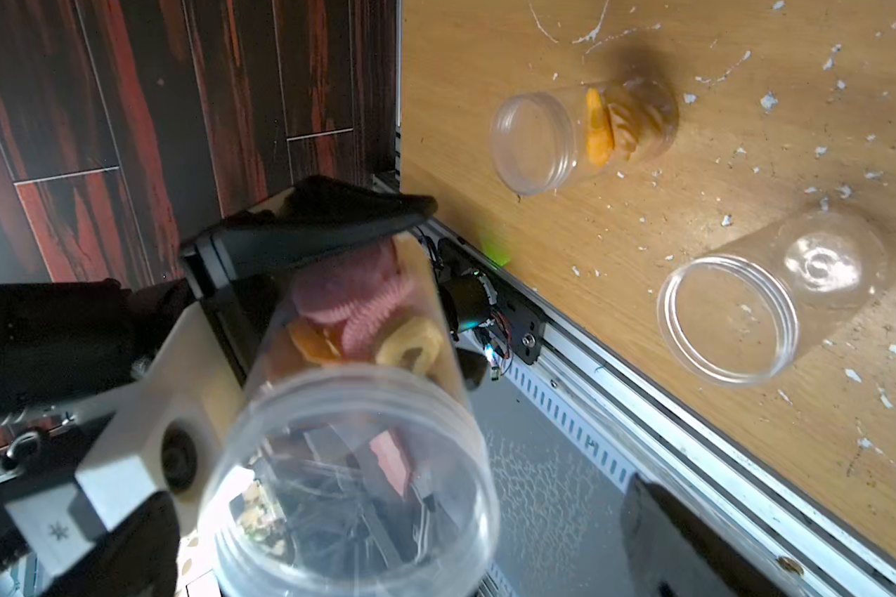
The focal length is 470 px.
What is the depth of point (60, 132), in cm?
57.1
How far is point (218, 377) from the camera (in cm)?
18.4
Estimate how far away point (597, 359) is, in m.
0.469
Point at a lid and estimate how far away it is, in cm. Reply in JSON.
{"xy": [353, 510], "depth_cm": 10.2}
